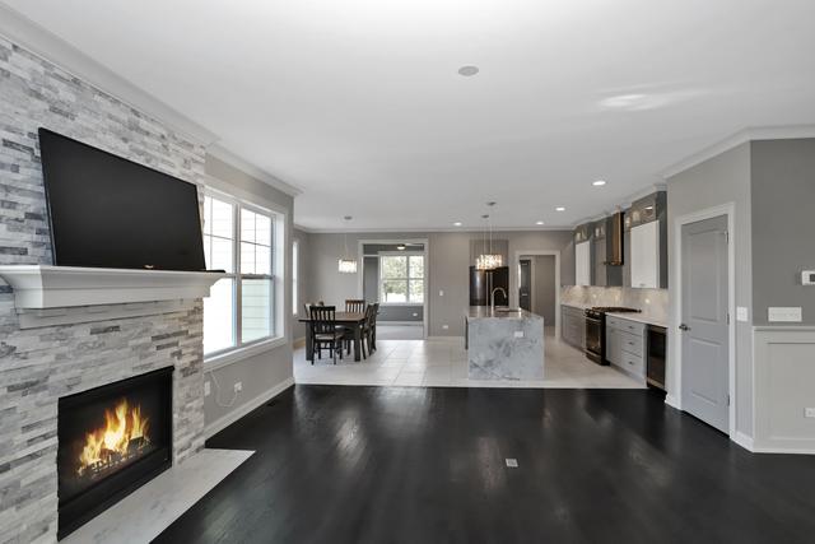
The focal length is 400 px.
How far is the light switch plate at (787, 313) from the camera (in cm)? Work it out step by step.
Edge pixels: (767, 314), (802, 314)
Physical size ≈ 29.1 cm
Size in the image = 802 − 767 = 35 px
Depth = focal length × physical size ÷ size in the image = 400 × 29.1 ÷ 35 = 332.6 cm
